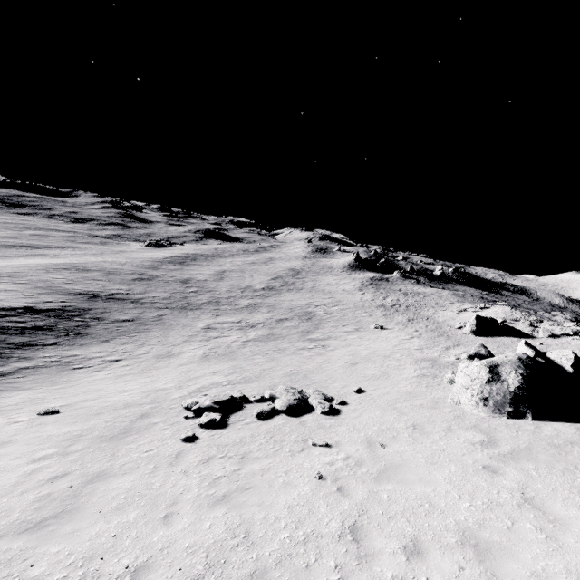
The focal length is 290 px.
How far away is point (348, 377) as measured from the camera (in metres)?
17.5

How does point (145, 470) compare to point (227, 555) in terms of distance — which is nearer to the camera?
point (227, 555)

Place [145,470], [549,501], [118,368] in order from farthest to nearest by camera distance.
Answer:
[118,368], [145,470], [549,501]

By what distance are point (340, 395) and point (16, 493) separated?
39.3ft

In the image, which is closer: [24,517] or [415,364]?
[24,517]

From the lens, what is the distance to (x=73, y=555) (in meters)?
5.83

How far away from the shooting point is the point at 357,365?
66.2 feet

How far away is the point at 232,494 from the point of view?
7414 mm

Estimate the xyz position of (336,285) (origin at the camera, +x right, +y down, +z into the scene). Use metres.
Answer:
(10.05, -0.88, 62.47)

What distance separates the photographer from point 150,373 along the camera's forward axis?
18.8 m

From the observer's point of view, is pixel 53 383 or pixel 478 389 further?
pixel 53 383

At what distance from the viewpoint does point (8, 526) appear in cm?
669

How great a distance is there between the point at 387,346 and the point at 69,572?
25325mm

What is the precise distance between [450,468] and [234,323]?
2954 cm

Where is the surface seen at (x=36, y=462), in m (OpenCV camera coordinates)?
(-8.11, 5.53, 9.29)

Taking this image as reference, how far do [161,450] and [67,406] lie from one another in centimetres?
749

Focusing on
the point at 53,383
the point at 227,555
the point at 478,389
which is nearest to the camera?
the point at 227,555

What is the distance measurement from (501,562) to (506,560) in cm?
11

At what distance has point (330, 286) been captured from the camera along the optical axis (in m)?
61.2

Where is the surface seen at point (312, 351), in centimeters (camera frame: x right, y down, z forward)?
(189, 520, 2467)

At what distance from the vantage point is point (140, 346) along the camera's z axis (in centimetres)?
2458

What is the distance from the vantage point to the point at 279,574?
16.9ft

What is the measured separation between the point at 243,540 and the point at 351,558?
2.17 meters
